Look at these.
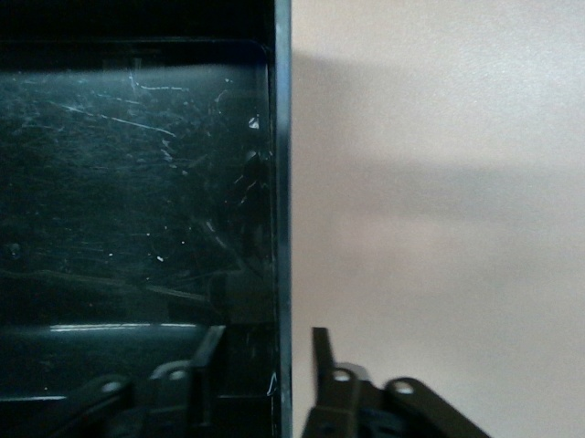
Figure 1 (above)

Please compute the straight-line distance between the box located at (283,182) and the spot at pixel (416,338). around 17.6cm
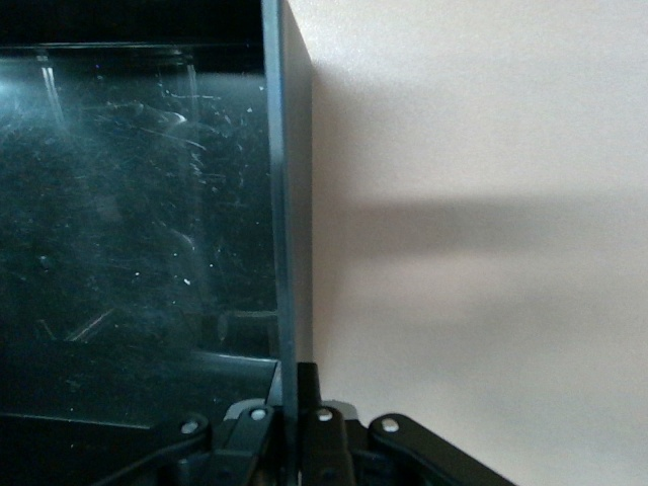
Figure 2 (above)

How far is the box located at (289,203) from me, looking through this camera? around 10.4cm
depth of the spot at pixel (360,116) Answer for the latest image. around 20.1cm
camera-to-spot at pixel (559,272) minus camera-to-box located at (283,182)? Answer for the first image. around 11.5cm
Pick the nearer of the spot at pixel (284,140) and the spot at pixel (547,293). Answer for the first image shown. the spot at pixel (284,140)
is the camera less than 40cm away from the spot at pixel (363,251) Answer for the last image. yep
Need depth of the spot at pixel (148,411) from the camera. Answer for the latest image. around 24.6cm
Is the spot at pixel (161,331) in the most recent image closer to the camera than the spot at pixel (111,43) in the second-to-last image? nope
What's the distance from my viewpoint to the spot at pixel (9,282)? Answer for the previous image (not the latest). around 21.0cm
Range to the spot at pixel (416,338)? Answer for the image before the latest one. around 23.2cm
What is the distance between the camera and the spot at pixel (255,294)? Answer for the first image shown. around 21.5cm
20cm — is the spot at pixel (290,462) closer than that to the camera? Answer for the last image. yep
